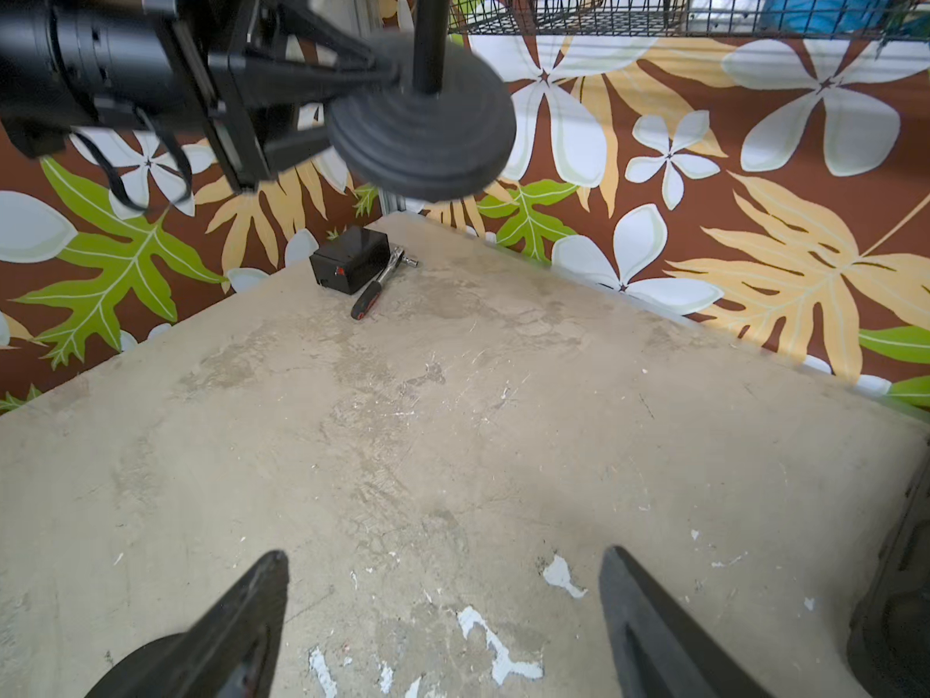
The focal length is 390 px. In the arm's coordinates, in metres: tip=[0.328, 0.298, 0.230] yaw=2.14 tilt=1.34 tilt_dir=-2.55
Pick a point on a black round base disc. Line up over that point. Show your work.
Black round base disc: at (429, 146)
Spot straight below the gripper: below the image
Offset right in the image ≈ -0.005 m
Offset up in the image ≈ 0.179 m
Image right, in the arm's axes = (cos(yaw), sin(yaw)) = (cos(2.14), sin(2.14)) = (-0.539, 0.842)
Image up, in the arm's axes = (-sin(yaw), cos(yaw)) = (-0.842, -0.539)
Move = offset right · image right + offset up · image up = -0.005 · (-0.539, 0.842) + 0.179 · (-0.842, -0.539) = (-0.148, -0.101) m
Target = tip + move = (0.328, 0.298) + (-0.148, -0.101) = (0.180, 0.197) m
Length of the move = √((-0.148)² + (-0.101)²) = 0.179 m
Lined up already (within 0.02 m)? 0.179 ≥ 0.02, so no
